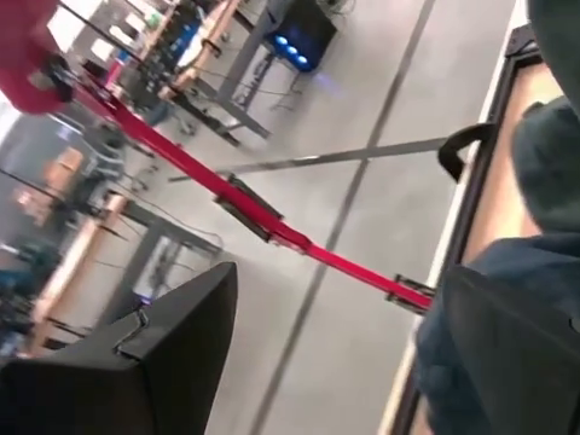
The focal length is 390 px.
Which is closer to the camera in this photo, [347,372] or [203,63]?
[347,372]

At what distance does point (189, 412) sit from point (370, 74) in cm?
290.9

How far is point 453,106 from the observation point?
6.350 ft

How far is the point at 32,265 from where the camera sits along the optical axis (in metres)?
3.860

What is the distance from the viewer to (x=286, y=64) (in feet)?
11.967

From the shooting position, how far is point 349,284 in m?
1.896

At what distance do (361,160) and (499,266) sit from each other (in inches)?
85.95

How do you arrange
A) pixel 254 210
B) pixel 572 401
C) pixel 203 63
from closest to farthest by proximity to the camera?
pixel 572 401 < pixel 254 210 < pixel 203 63

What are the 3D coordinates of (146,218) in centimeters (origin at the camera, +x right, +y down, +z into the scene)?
(-100.4, 0.4, 280.3)

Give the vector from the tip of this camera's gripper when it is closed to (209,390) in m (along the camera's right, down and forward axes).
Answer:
(-0.033, 0.017, -0.024)

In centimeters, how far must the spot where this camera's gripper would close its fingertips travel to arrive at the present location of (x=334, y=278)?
192.7

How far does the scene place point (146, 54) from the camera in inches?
141.83

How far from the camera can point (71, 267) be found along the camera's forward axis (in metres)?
2.499

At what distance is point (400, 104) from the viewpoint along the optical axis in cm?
228.7

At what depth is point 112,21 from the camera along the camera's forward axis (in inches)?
154.48

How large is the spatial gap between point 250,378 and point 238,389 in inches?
4.41

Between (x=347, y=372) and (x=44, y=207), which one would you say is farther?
(x=44, y=207)

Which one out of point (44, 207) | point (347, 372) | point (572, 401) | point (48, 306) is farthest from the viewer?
point (44, 207)

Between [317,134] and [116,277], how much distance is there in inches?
67.00

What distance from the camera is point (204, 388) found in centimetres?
8.2

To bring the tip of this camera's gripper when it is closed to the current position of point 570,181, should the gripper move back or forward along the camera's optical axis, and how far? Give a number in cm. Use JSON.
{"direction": "forward", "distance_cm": 13.1}

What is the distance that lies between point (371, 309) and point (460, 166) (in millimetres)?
1183

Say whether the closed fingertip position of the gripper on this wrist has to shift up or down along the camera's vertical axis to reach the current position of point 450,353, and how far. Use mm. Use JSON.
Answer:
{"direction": "down", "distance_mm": 48}

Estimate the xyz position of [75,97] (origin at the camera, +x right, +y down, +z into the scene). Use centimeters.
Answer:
(-16.0, -9.0, 29.9)

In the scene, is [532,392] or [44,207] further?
[44,207]

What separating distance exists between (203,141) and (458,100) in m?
3.482

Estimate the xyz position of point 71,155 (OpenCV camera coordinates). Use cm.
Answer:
(-215.7, -61.8, 396.9)
